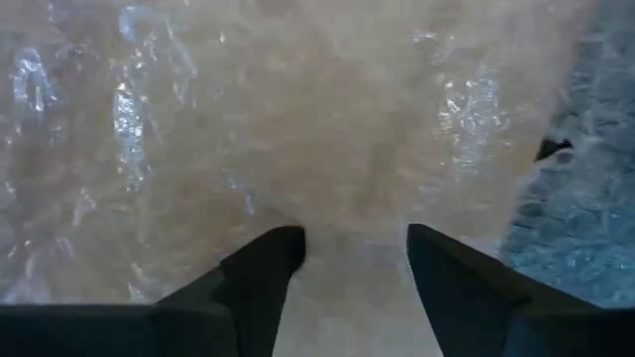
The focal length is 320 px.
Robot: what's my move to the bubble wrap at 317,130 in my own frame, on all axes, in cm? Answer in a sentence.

The three-part move needed to put the fingertips on the bubble wrap at 317,130 is 1.1 cm left, 3.5 cm up and 0.7 cm forward.

